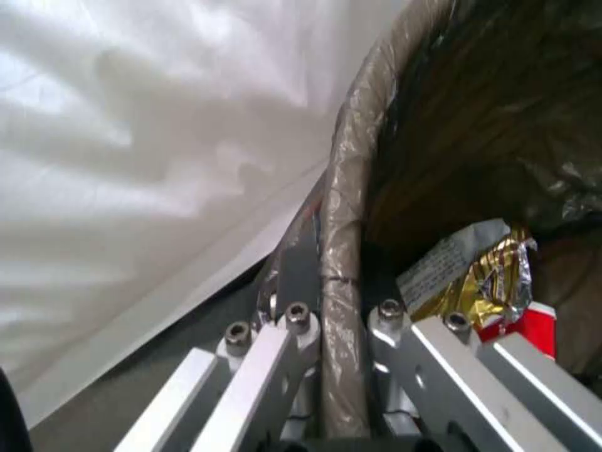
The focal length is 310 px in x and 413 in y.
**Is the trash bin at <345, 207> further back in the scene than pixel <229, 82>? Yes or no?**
No.

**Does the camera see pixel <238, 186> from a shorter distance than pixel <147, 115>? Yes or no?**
No.

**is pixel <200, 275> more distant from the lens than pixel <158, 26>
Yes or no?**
Yes.

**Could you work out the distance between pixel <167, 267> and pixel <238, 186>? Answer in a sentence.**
Measured point to point, pixel <167, 267> and pixel <238, 186> are 8 cm apart.

